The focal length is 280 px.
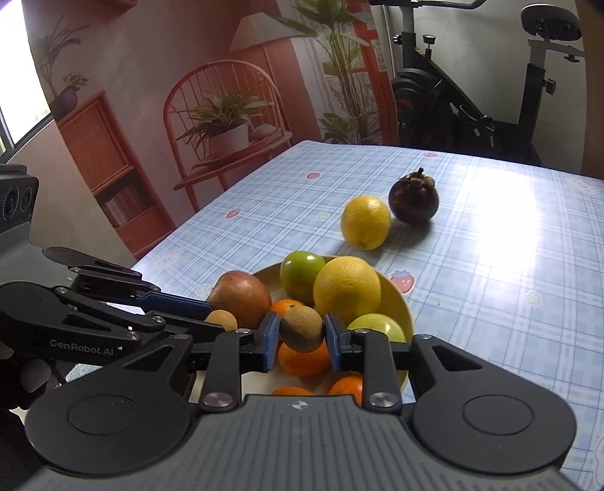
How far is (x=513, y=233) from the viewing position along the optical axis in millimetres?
270

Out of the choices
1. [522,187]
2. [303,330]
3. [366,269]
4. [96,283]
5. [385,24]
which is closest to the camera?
[303,330]

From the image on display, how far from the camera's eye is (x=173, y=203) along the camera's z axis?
0.903 meters

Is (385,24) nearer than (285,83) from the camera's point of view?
No

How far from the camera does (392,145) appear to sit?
1.179 m

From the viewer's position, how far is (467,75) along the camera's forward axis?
96.6cm

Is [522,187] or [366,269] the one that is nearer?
[366,269]

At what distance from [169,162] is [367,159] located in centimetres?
66.3

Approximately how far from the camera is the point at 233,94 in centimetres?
81.5

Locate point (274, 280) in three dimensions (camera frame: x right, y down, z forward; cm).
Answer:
(-2.6, 2.6, 27.7)

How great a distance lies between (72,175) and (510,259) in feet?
3.657

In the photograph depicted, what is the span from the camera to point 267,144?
0.954 metres

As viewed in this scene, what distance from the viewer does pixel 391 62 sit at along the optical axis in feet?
3.590

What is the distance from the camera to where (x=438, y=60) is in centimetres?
102.7

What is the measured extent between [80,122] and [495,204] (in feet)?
3.505

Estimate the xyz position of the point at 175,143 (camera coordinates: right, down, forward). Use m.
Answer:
(-0.413, -0.360, 0.816)

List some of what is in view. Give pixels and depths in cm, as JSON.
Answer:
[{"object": "plate", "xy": [400, 298], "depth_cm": 21.7}]

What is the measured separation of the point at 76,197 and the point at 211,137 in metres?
0.525
